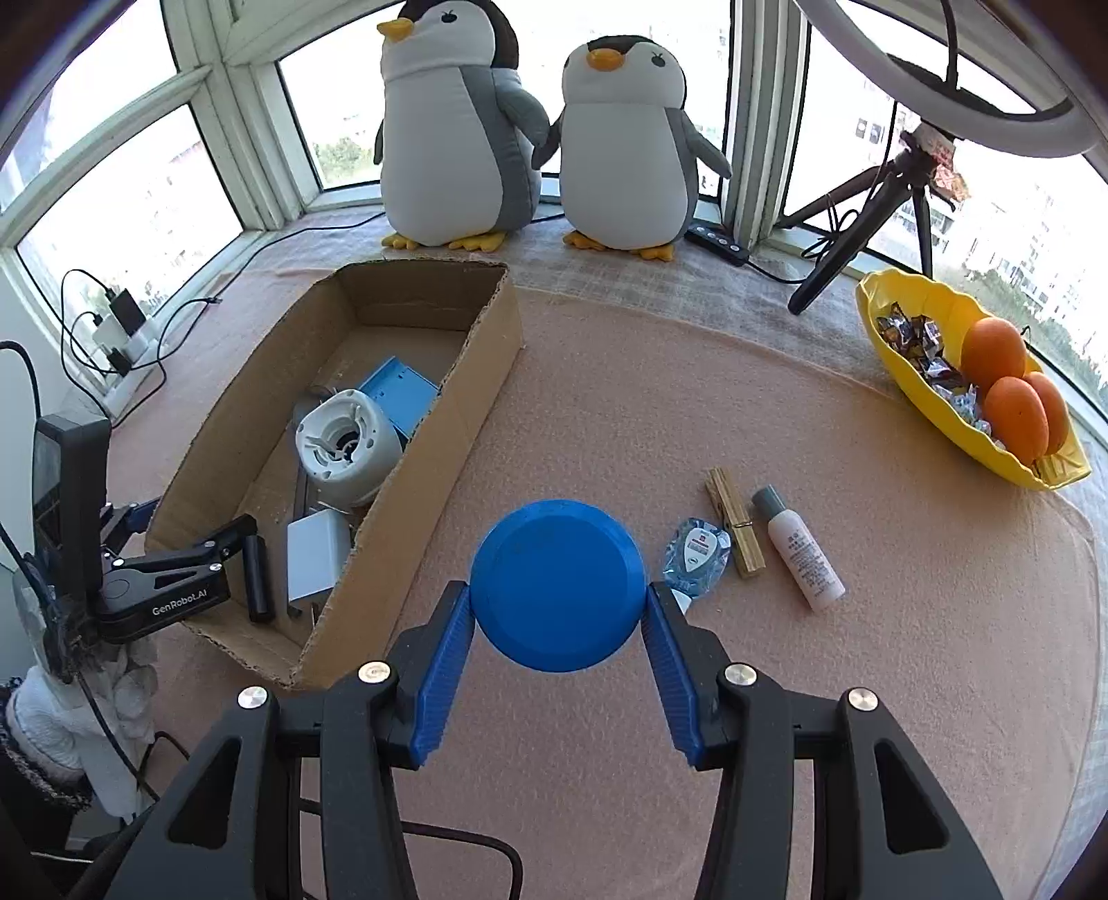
Q: how far is the blue round lid from the camera along each axis (x right, y down, z forward)? give three numbers in metres.
A: (0.001, 0.025, 0.110)
Q: Where in 3D space is the white squeeze bottle, relative to the camera? Use the camera axes x right, y down, z forward and give the answer in metres.
A: (0.117, 0.028, 0.189)
